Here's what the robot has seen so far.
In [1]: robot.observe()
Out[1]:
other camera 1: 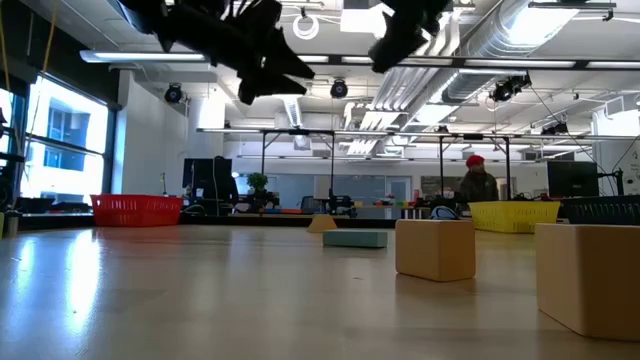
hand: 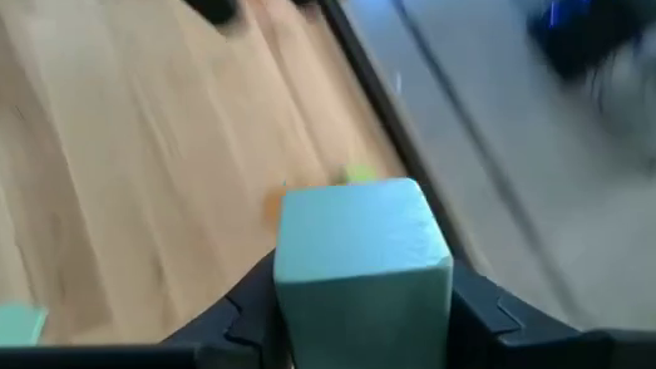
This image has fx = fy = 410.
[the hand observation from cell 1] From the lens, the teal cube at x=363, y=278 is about 0.07m away.
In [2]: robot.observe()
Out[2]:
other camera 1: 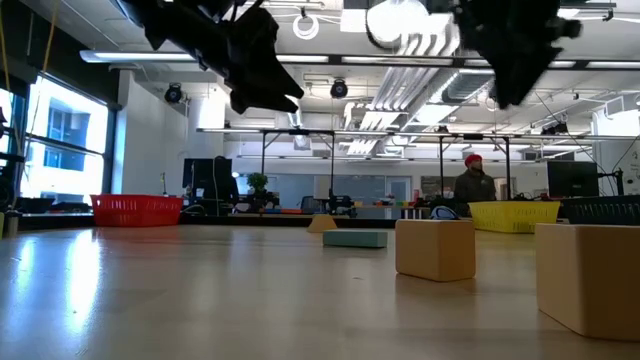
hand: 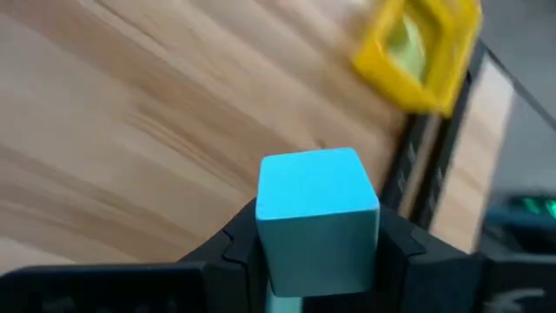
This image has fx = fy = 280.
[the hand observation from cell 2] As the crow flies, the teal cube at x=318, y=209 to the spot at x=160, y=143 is 0.20m.
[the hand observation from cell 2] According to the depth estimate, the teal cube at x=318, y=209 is 0.07m from the camera.
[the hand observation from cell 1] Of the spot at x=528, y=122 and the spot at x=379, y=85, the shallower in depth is the spot at x=379, y=85.
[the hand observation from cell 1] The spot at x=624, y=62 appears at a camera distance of 2.92m.
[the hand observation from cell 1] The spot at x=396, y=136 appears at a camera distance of 0.48m.
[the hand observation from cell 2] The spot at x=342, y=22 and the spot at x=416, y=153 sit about 0.18m from each other.
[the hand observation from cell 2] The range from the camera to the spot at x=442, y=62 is 0.34m.
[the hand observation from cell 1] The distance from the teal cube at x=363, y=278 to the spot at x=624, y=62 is 3.63m.
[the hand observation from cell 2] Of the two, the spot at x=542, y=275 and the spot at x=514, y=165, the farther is the spot at x=514, y=165.
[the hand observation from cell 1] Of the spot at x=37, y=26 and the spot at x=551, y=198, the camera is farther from the spot at x=551, y=198.
